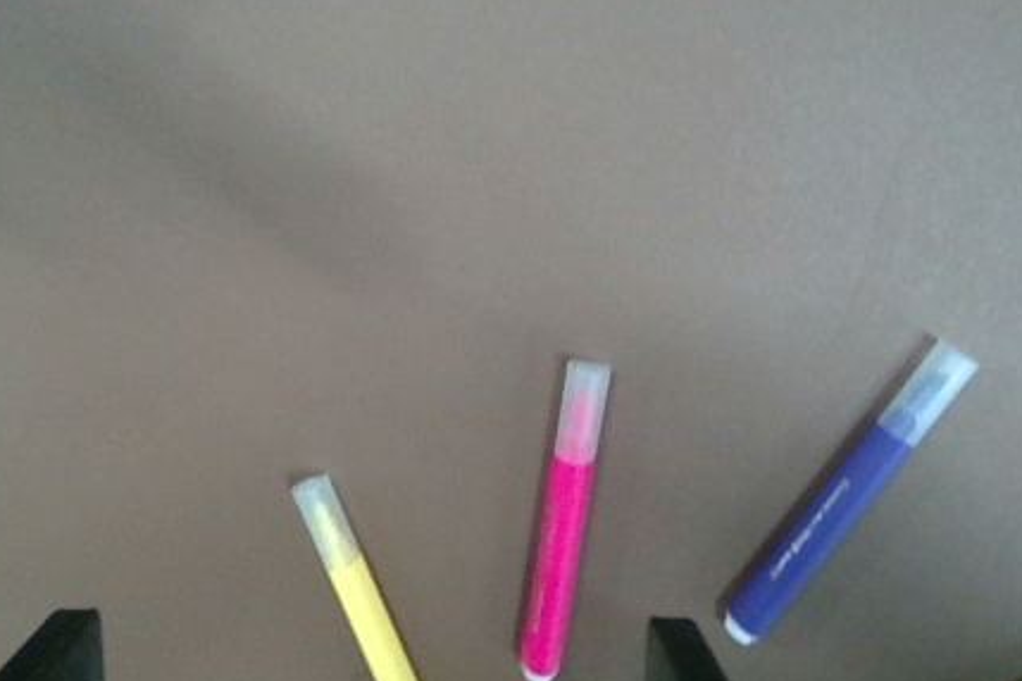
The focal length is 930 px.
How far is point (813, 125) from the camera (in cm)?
30.1
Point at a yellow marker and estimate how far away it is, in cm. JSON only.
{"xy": [318, 503], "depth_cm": 35.4}
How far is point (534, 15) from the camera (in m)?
0.303
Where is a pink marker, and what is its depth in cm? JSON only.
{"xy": [572, 475], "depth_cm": 33.6}
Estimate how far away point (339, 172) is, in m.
0.325
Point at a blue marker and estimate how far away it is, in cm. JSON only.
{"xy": [942, 375], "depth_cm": 31.0}
